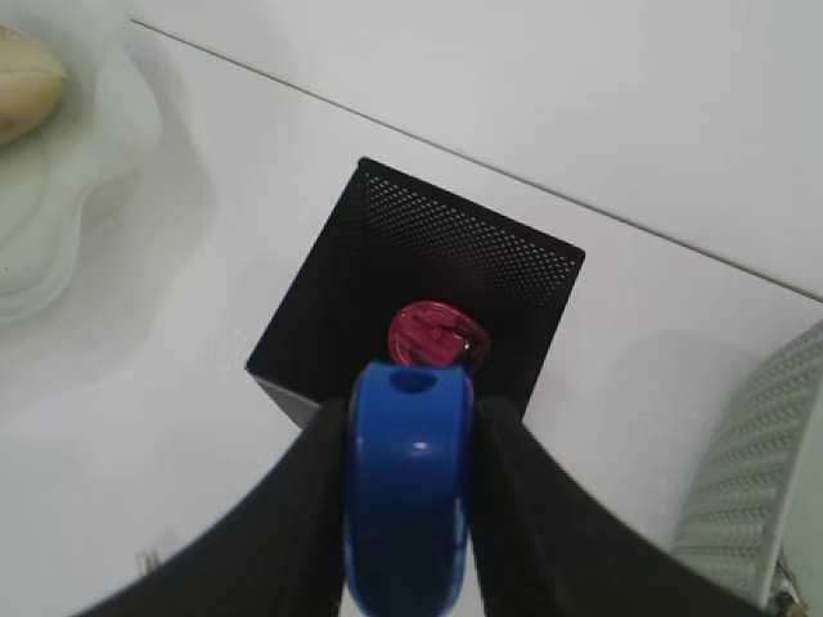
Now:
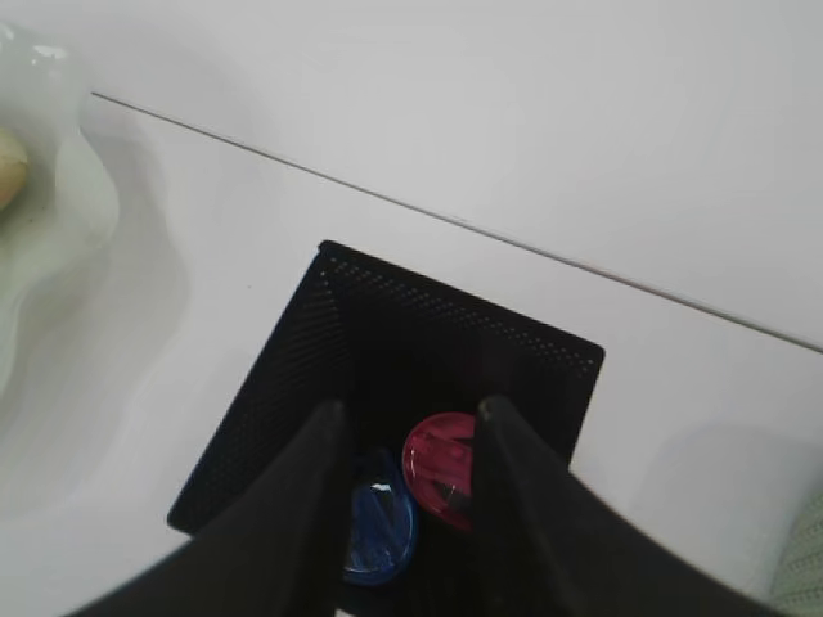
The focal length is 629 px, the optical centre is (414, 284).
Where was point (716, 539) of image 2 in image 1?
[662, 424]
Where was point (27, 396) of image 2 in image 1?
[74, 291]
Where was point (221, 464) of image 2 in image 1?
[281, 330]
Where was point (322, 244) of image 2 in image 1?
[360, 161]
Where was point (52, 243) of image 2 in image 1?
[90, 155]
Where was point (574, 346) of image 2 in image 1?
[561, 250]
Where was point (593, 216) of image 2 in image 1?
[578, 152]
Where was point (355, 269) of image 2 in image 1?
[384, 183]
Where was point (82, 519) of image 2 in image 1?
[130, 395]
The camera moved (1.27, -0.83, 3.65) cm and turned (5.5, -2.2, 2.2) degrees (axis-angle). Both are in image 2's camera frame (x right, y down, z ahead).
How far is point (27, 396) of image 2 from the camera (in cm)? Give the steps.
Match in image 1: (74, 291)
Lens distortion: small
Without the rotation = (74, 291) rotated by (-5.5, 2.2, -2.2) degrees = (104, 363)
Disparity in x = 104 - 27 = 77 px
Pixels from centre = 104 - 414 = -310 px
Depth = (focal length * move right - pixels from centre * move ahead) / disparity = (629 * 1.27 - (-310) * 3.65) / 77 = (798.83 - (-1131.5)) / 77 = 1930.33 / 77 = 25.1 cm
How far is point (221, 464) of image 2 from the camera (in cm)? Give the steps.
Match in image 1: (281, 330)
Lens distortion: small
Without the rotation = (281, 330) rotated by (-5.5, 2.2, -2.2) degrees = (308, 395)
Disparity in x = 308 - 221 = 87 px
Pixels from centre = 308 - 414 = -106 px
Depth = (focal length * move right - pixels from centre * move ahead) / disparity = (629 * 1.27 - (-106) * 3.65) / 87 = (798.83 - (-386.9)) / 87 = 1185.73 / 87 = 13.6 cm
